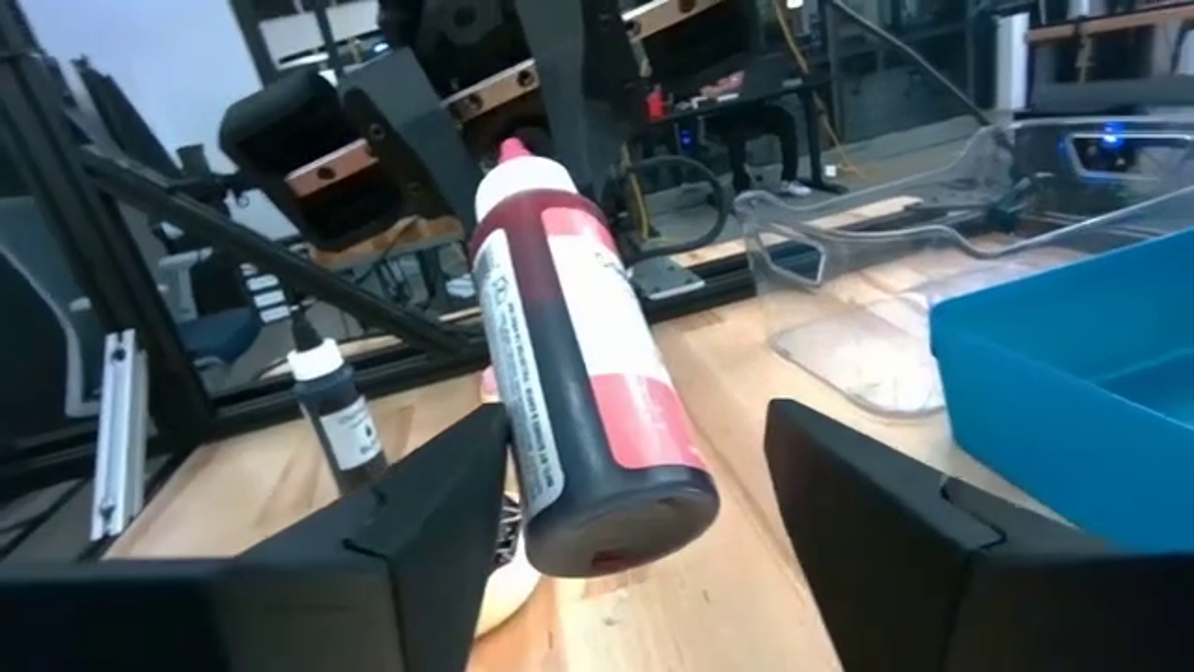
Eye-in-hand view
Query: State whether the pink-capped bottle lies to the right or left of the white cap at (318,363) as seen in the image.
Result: Right
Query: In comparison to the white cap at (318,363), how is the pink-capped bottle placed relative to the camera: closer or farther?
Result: Closer
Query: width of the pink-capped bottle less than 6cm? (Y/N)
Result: Y
